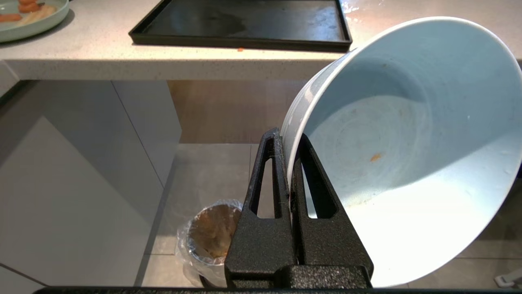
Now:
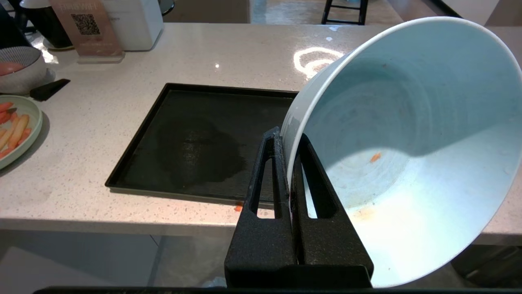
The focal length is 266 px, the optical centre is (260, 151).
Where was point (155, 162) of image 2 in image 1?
[169, 27]
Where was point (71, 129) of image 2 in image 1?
[94, 16]
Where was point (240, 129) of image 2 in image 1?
[241, 11]
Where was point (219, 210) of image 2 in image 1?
[224, 51]
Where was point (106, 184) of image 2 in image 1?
[129, 33]
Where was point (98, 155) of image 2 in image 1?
[120, 27]
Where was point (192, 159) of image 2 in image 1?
[200, 25]
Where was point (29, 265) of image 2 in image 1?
[58, 138]
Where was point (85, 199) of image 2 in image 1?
[111, 49]
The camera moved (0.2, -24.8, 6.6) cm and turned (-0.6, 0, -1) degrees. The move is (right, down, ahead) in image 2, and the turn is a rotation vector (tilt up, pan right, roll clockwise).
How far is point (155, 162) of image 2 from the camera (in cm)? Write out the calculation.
Match in image 1: (169, 27)
Lens distortion: small
With the camera's turn undone = (169, 27) rotated by (0.6, 0, 1) degrees = (171, 22)
Shift in y = 22 - 162 = -140 px
Pixels from centre = 22 - 151 = -129 px
Depth = (focal length * move down - pixels from centre * move ahead) / shift = (266 * (-24.8) - (-129) * 6.6) / (-140) = (-6596.8 - (-851.4)) / (-140) = -5745.4 / (-140) = 41.0 cm
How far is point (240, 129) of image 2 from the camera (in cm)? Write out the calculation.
Match in image 1: (241, 11)
Lens distortion: small
With the camera's turn undone = (241, 11) rotated by (0.6, 0, 1) degrees = (243, 7)
Shift in y = 7 - 129 = -122 px
Pixels from centre = 7 - 151 = -144 px
Depth = (focal length * move down - pixels from centre * move ahead) / shift = (266 * (-24.8) - (-144) * 6.6) / (-122) = (-6596.8 - (-950.4)) / (-122) = -5646.4 / (-122) = 46.3 cm
